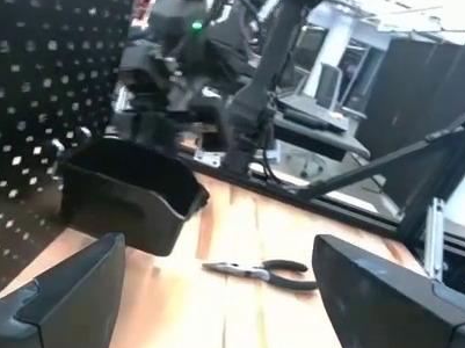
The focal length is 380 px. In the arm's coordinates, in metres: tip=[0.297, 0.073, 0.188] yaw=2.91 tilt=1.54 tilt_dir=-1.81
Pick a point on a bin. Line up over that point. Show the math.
Bin: pixel (131, 196)
Going straight down, the gripper lands: below the image
Gap right in the image ≈ -0.033 m
Gap up in the image ≈ 0.168 m
Image right, in the arm's axes = (cos(yaw), sin(yaw)) = (cos(2.91), sin(2.91)) = (-0.973, 0.230)
Image up, in the arm's axes = (-sin(yaw), cos(yaw)) = (-0.230, -0.973)
Move = gap right · image right + gap up · image up = -0.033 · (-0.973, 0.230) + 0.168 · (-0.230, -0.973) = (-0.007, -0.171) m
Target = tip + move = (0.297, 0.073) + (-0.007, -0.171) = (0.290, -0.098) m
Distance to move = √((-0.007)² + (-0.171)²) = 0.171 m
Lined up before the move (within 0.02 m)? 0.171 ≥ 0.02, so no
